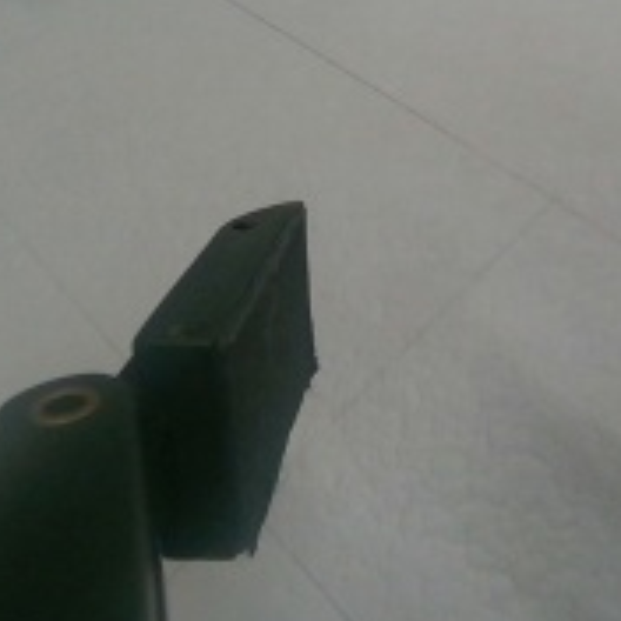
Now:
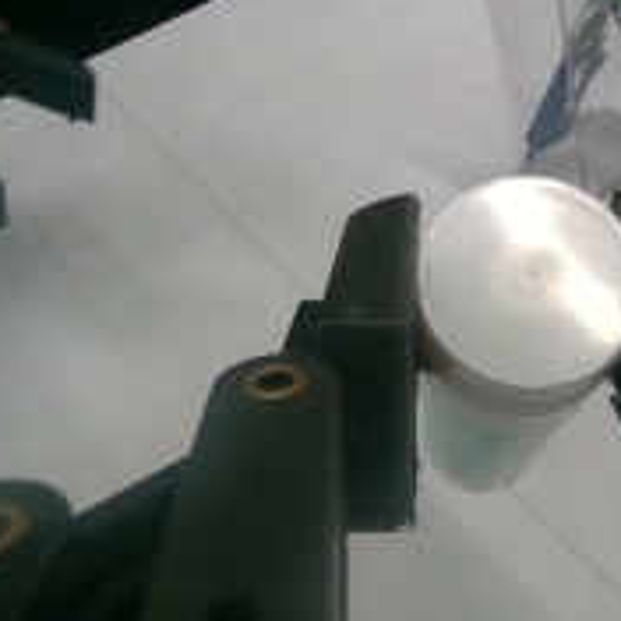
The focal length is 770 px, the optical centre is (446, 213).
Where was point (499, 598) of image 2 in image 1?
[259, 104]
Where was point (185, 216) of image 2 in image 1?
out of view
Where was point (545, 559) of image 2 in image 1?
[304, 73]
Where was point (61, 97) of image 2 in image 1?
out of view
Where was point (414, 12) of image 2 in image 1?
out of view
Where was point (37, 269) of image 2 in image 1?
out of view
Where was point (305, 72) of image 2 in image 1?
out of view
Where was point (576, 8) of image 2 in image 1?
out of view
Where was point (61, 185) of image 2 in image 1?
out of view
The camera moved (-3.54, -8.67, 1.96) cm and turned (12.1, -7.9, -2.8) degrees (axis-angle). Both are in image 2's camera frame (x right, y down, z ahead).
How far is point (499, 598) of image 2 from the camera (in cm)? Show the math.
Match in image 1: (259, 104)
Lens distortion: small
With the camera's turn undone = (259, 104) rotated by (-12.1, 7.9, 2.8) degrees = (371, 262)
Shift in y = 262 - 598 = -336 px
Pixels from centre = 262 - 213 = 49 px
Depth = (focal length * move down - pixels from centre * move ahead) / shift = (770 * (-8.67) - 49 * 1.96) / (-336) = (-6675.9 - 96.04) / (-336) = -6771.94 / (-336) = 20.2 cm
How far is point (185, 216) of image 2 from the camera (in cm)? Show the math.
Match in image 1: out of view, so can't triangulate
Depth ≈ 36.1 cm
